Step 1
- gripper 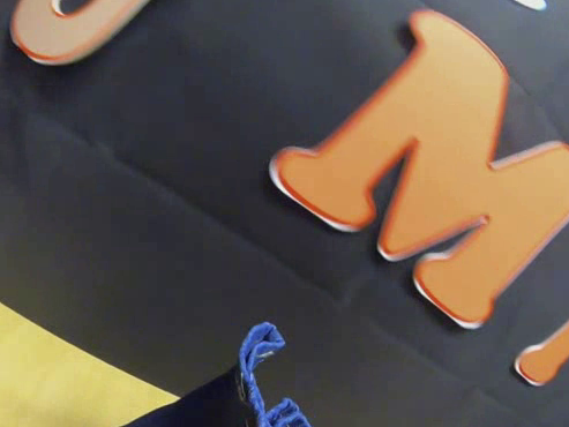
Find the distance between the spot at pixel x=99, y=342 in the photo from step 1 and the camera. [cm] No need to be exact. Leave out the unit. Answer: 47
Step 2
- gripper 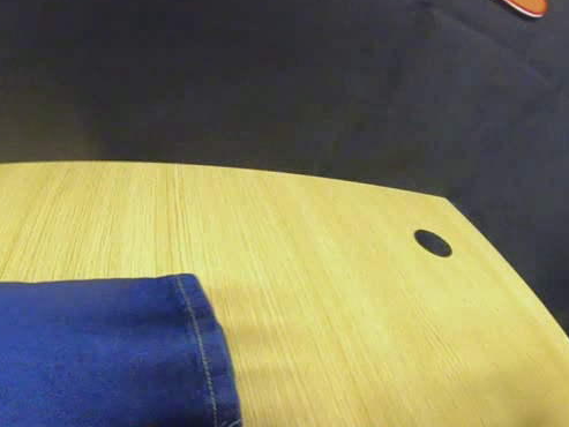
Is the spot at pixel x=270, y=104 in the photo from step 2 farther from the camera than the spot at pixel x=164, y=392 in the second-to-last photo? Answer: no
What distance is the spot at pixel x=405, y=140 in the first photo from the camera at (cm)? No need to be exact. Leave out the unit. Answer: 41
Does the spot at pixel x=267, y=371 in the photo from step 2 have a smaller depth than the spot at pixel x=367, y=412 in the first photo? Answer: yes
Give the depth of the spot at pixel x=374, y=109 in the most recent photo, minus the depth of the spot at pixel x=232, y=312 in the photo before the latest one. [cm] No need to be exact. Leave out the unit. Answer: -7
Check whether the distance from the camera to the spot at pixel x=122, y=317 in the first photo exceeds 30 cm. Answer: yes
